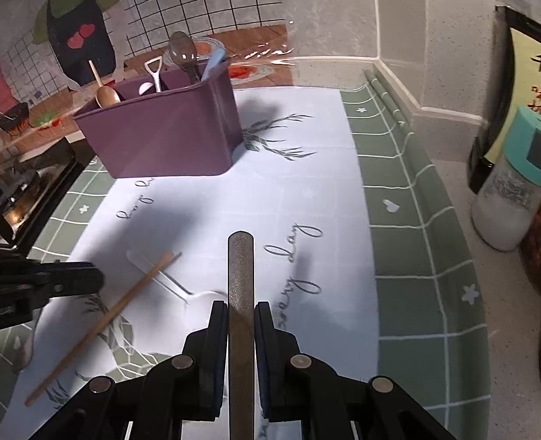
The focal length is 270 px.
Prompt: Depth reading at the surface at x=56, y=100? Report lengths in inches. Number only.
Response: 18.0

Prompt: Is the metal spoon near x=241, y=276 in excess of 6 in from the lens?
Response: No

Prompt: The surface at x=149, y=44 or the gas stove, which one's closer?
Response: gas stove

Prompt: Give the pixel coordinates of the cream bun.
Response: Not found

